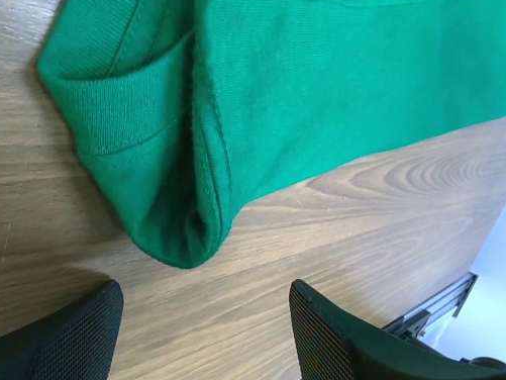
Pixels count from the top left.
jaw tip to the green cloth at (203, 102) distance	6.9 centimetres.
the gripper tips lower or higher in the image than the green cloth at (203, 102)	Lower.
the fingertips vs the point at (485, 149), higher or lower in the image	Lower.
